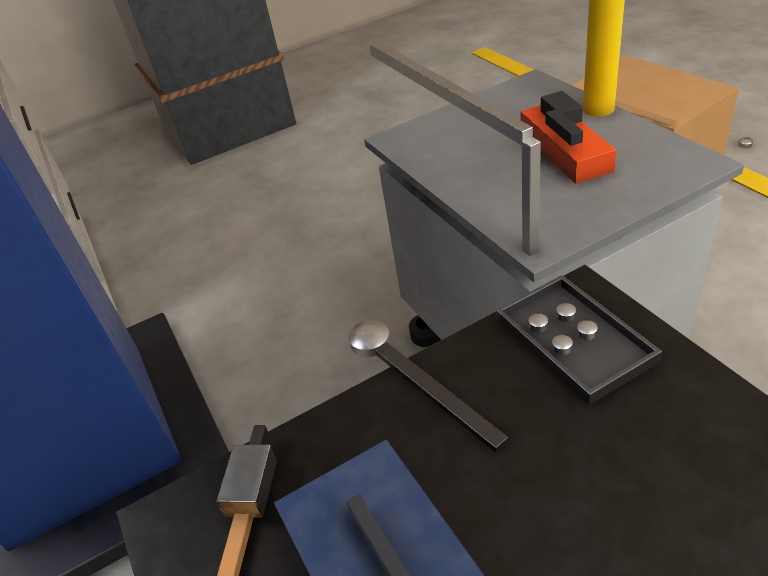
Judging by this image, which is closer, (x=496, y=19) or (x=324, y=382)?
(x=324, y=382)

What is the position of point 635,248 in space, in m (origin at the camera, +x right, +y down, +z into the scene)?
(0.560, -0.088, 1.492)

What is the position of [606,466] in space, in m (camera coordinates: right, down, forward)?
(0.297, 0.238, 0.894)

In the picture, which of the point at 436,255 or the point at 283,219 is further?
the point at 283,219

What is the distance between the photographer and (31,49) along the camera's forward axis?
3639 millimetres

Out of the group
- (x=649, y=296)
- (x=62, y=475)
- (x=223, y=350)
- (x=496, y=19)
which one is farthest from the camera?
(x=496, y=19)

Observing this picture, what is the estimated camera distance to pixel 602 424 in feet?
3.096

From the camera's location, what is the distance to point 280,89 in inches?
134.59

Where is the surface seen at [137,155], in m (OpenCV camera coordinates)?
(-1.312, -0.705, 3.565)

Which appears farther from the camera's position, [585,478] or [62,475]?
[62,475]

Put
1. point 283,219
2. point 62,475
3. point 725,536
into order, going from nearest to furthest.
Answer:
point 725,536 → point 62,475 → point 283,219

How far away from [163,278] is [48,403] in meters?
1.149

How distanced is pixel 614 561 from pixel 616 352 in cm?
33.2

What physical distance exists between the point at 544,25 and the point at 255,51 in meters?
1.860

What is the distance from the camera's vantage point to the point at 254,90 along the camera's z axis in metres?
3.353

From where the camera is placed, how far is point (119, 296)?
267.8 cm

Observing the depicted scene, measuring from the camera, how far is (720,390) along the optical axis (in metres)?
0.958

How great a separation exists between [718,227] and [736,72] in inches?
51.01

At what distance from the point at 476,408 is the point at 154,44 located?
2.651 m

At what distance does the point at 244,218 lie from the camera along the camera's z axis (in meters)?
2.969

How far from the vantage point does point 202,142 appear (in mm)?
3363

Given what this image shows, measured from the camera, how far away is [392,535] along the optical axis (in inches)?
31.07

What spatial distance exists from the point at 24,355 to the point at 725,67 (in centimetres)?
338.3
